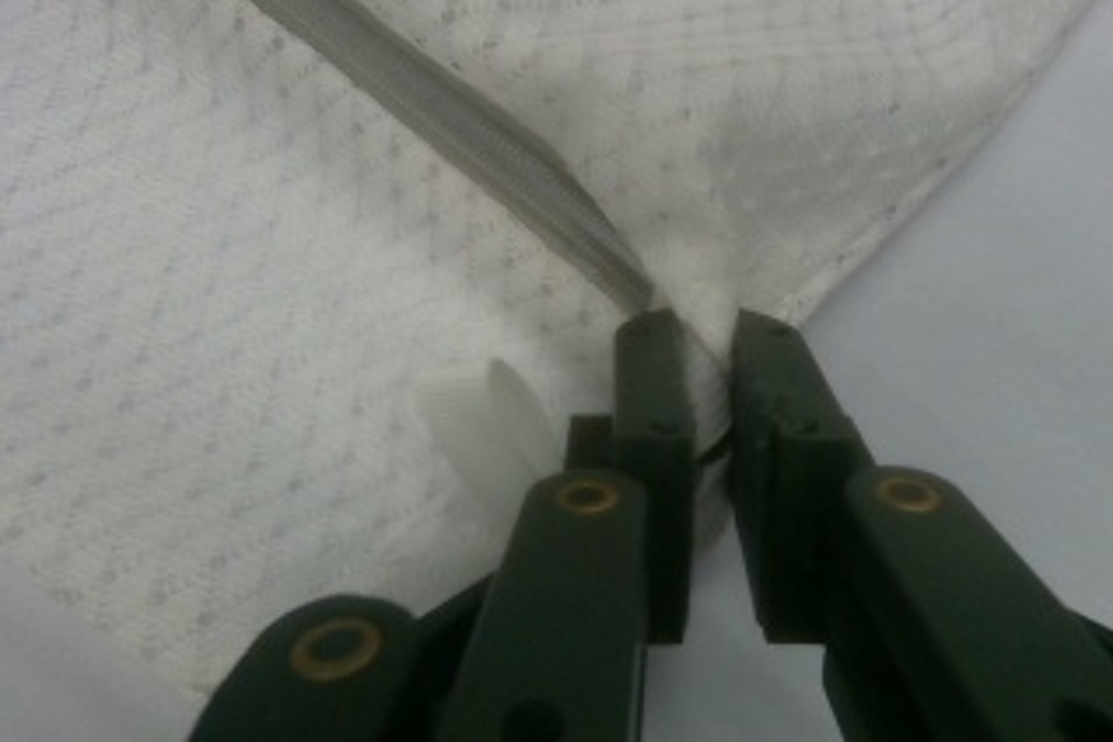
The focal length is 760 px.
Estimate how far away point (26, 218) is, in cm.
11.1
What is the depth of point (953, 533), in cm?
6.3
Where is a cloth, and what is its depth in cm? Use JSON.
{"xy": [201, 257], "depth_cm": 11.5}
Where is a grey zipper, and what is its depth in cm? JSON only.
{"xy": [502, 155], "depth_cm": 12.4}
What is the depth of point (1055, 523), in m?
0.138
